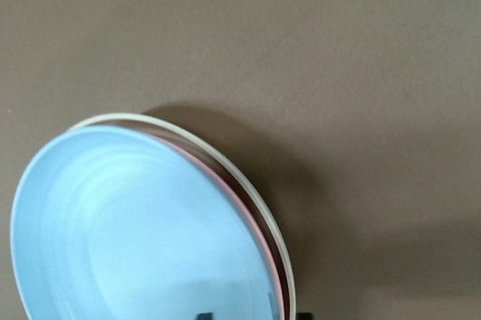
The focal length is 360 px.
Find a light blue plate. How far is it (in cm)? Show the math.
Pixel: (139, 258)
Edge pixels: (11, 216), (295, 308)
Size in the image = sqrt((295 - 11)**2 + (308 - 216)**2) = 299 px
Actual size ~ 16.7 cm
Distance from the camera = focal length * actual size / size in the image = 360 * 16.7 / 299 = 20.1 cm
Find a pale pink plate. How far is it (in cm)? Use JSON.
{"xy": [250, 214], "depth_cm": 16.9}
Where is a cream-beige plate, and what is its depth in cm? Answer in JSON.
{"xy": [275, 234], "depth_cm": 18.3}
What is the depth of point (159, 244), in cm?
20.7
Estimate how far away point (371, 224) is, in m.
0.181
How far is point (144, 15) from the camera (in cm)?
19.4
